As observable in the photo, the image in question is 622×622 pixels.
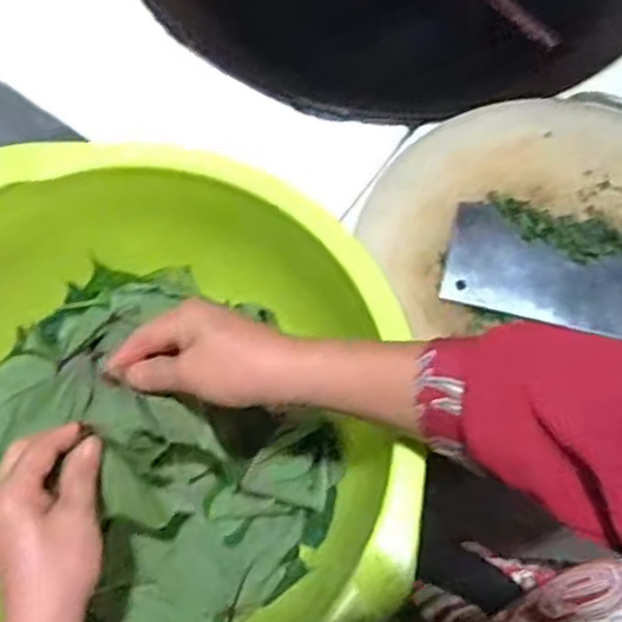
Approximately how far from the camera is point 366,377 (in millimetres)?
437

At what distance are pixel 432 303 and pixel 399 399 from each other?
266 mm

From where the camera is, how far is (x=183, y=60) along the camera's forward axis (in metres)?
0.80

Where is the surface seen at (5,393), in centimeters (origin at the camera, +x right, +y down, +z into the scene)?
(-25.0, 6.8, 61.0)

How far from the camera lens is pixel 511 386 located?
0.39 metres

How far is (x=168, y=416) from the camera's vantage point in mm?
505

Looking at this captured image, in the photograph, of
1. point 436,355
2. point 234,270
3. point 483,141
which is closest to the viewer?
point 436,355

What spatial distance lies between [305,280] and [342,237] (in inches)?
2.70

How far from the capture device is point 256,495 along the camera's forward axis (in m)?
0.61

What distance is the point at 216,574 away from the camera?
23.59 inches

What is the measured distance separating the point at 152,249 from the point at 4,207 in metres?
0.14

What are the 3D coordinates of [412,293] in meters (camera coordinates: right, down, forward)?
(0.089, -0.015, 0.691)

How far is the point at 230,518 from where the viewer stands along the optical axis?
0.62 m

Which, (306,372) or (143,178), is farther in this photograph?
(143,178)

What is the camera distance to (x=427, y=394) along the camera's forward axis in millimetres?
416

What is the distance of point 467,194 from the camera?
0.74m

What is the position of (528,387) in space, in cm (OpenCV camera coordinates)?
(10.6, 3.9, 38.1)

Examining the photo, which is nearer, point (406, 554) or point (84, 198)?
point (406, 554)

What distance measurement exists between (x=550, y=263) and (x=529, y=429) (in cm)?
33.6

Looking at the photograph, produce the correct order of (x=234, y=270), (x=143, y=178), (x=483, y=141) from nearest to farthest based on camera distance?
(x=143, y=178) < (x=234, y=270) < (x=483, y=141)

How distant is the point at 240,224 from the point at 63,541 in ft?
0.91

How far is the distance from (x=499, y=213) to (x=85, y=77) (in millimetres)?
454

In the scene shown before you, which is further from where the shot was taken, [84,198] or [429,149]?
[429,149]
